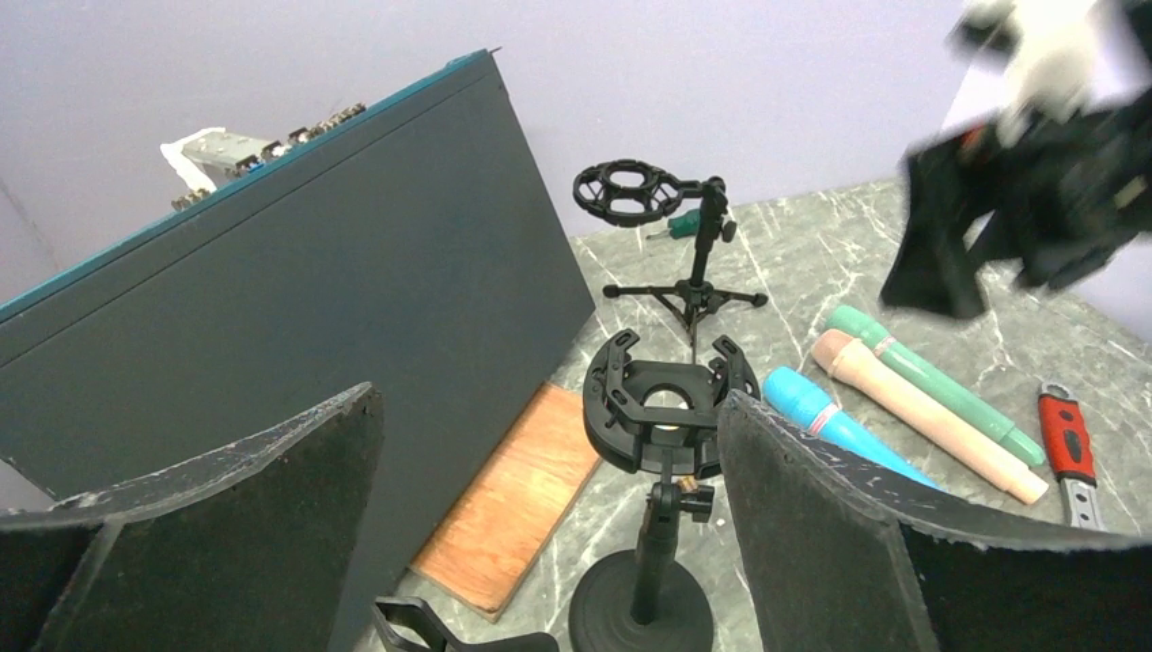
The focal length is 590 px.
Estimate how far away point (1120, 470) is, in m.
0.552
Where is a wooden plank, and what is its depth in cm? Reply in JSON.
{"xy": [477, 556], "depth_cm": 47.2}
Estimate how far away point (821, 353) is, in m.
0.622
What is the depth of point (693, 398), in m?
0.385
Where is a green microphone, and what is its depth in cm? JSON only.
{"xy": [849, 319], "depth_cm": 64.4}
